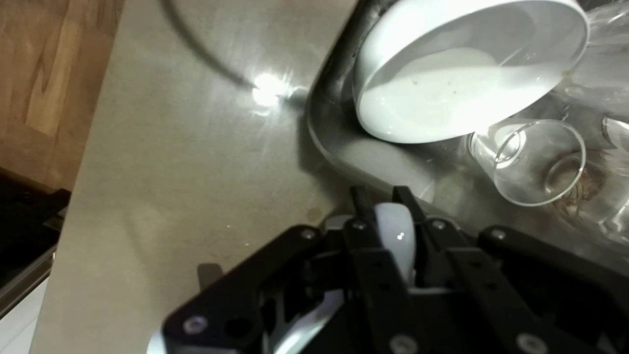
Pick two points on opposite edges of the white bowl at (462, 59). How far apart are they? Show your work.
Real size ≈ 15.8 cm
Opposite edges: (354, 71), (566, 71)
Size in pixels = 566 - 354 = 212 px
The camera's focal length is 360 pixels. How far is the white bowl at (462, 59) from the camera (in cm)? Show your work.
Distance = focal length × real size / size in pixels = 360 × 15.8 / 212 = 26.8 cm
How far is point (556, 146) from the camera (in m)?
0.32
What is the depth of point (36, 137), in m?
1.20
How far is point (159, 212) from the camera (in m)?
0.21
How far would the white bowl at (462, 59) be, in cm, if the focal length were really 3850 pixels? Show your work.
Distance = focal length × real size / size in pixels = 3850 × 15.8 / 212 = 286.9 cm
